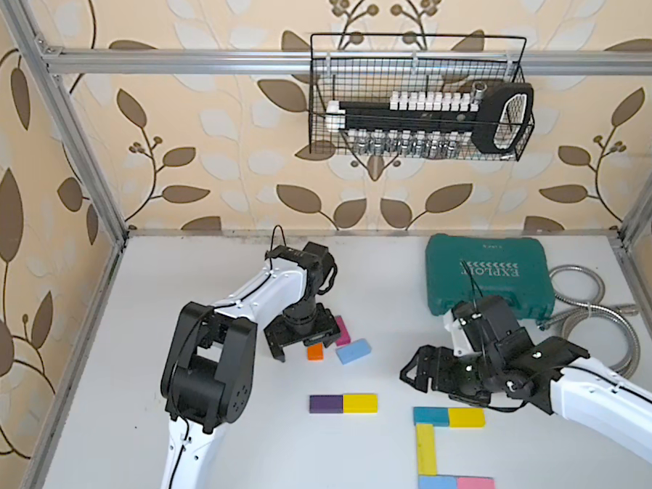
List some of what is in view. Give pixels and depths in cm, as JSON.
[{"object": "pink block", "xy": [469, 487], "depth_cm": 85.2}, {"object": "teal block", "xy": [420, 416], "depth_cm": 93.1}, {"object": "long yellow block", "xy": [427, 433], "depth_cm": 91.9}, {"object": "large yellow block", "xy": [362, 402], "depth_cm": 94.9}, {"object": "black white tool in basket", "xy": [498, 117], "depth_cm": 85.3}]
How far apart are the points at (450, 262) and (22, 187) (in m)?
0.816
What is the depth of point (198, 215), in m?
1.245
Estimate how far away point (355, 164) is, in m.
1.131
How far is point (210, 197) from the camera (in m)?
1.201
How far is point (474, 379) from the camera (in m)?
0.720
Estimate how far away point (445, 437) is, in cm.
91.9
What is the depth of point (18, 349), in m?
0.910
